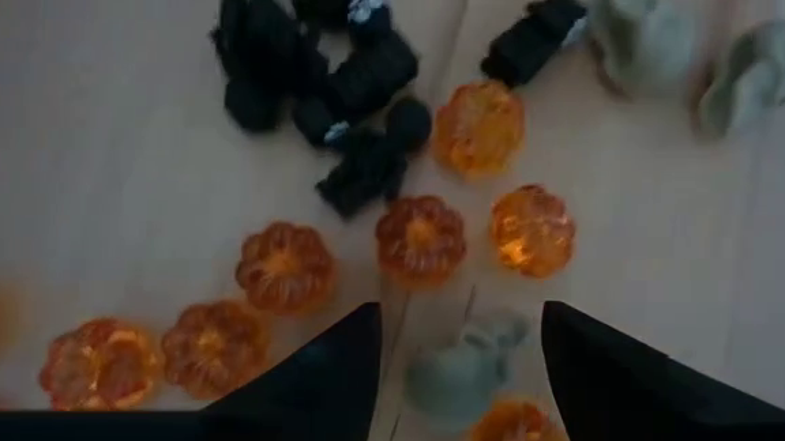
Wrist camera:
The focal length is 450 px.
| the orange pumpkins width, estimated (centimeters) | 2 |
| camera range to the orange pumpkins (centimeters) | 11 |
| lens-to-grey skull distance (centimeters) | 11 |
